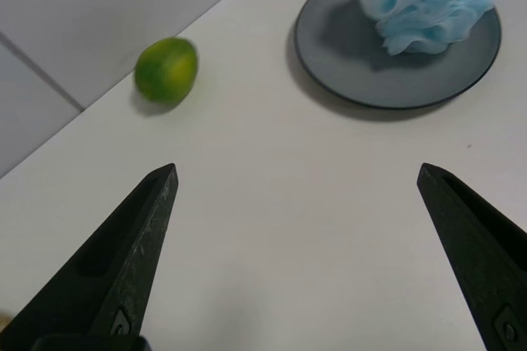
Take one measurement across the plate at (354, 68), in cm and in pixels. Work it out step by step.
Real span ~ 22.0 cm
Edges: (292, 39), (491, 66)
Span in the image = sqrt((491 - 292)**2 + (66 - 39)**2) = 201 px
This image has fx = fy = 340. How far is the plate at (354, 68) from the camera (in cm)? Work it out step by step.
Depth = focal length * real span / span in the image = 340 * 22.0 / 201 = 37.2 cm
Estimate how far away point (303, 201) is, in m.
0.35
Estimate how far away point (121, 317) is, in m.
0.08
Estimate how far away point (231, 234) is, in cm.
34.9
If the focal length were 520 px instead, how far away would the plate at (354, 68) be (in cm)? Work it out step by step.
Depth = focal length * real span / span in the image = 520 * 22.0 / 201 = 56.9 cm
